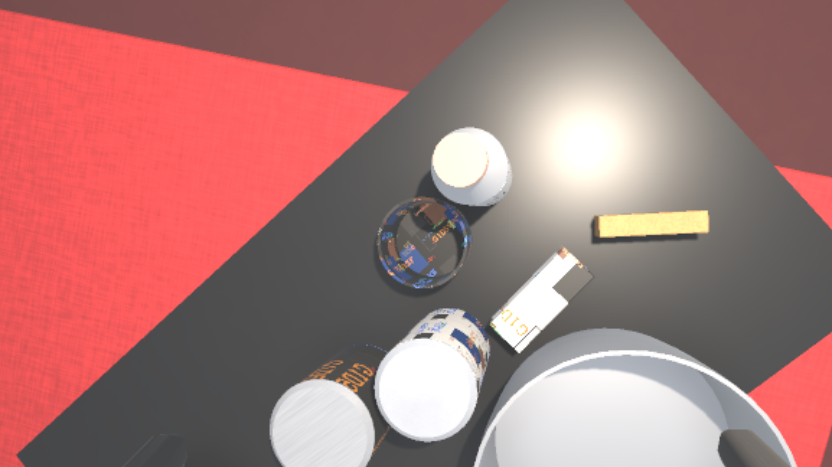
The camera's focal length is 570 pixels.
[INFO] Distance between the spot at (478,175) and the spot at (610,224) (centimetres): 15
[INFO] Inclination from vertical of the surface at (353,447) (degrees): 90
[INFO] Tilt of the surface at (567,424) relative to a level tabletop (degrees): 0
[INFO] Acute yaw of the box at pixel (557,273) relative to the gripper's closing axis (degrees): 46
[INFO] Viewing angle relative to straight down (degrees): 12
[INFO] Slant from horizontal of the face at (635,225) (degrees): 0
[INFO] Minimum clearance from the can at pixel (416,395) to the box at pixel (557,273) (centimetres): 1
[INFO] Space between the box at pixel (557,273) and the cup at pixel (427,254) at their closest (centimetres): 5
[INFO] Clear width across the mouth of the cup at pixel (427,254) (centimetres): 6
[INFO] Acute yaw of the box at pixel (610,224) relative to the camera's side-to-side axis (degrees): 3
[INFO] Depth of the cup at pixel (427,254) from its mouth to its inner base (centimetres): 5
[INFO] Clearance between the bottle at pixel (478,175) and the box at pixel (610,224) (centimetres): 7
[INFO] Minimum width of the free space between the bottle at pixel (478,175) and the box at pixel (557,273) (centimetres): 6
